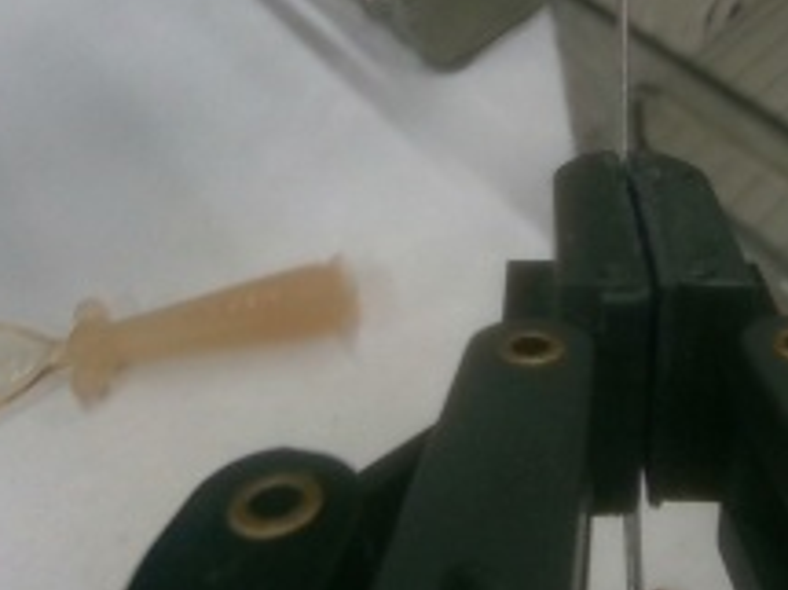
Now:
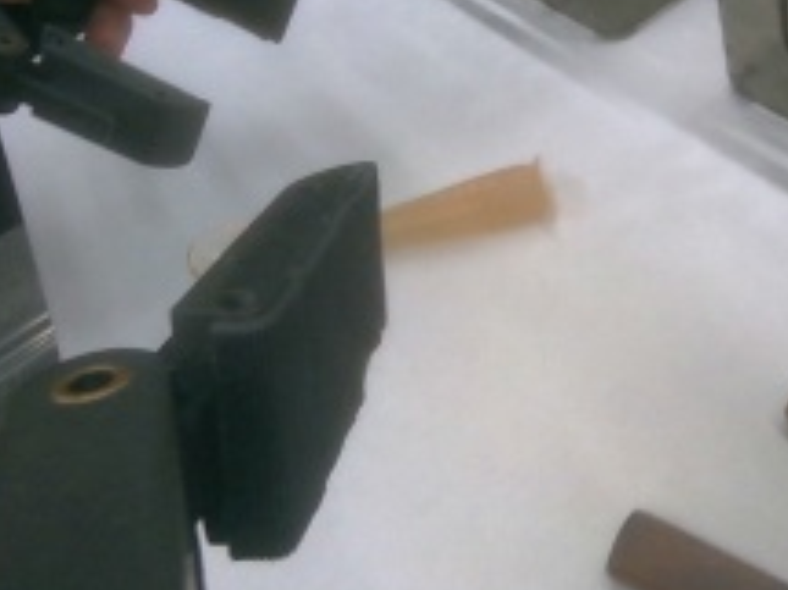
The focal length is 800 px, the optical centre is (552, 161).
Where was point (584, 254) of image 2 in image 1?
[387, 385]
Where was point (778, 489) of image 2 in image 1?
out of view
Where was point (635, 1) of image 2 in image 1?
[471, 29]
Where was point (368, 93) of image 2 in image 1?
[138, 119]
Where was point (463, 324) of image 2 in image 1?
hidden
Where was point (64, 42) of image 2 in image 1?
out of view
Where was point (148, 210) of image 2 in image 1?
out of view
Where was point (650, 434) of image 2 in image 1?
out of view
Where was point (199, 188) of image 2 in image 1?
out of view
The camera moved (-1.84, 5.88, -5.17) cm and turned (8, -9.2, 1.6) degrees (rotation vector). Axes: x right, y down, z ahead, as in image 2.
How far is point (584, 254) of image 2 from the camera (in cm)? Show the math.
Same point in image 1: (387, 385)
Lens distortion: small
With the camera's turn undone = (387, 385) rotated by (-8, 9.2, -1.6) degrees = (521, 508)
Shift in y = 508 - 254 = 254 px
Pixels from centre = 508 - 161 = 347 px
Depth = (focal length * move down - pixels from centre * move ahead) / shift = (800 * 5.88 - 347 * (-5.17)) / 254 = (4704 - (-1793.99)) / 254 = 6497.99 / 254 = 25.6 cm
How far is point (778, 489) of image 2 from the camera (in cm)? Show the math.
Same point in image 1: out of view, so can't triangulate
Depth by eye ≈ 19.0 cm
